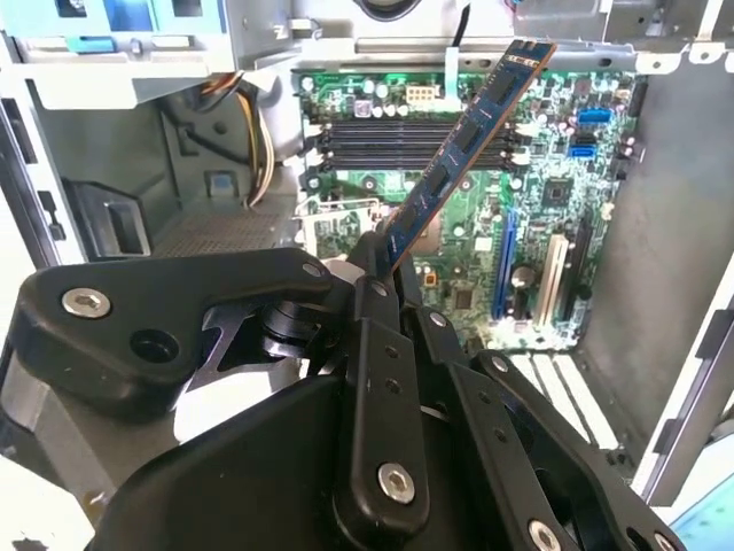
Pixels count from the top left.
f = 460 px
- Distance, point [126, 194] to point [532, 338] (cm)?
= 35.4
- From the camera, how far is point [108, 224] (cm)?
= 22.2
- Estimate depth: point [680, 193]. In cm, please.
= 28.5
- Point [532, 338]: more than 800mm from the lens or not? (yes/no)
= No.
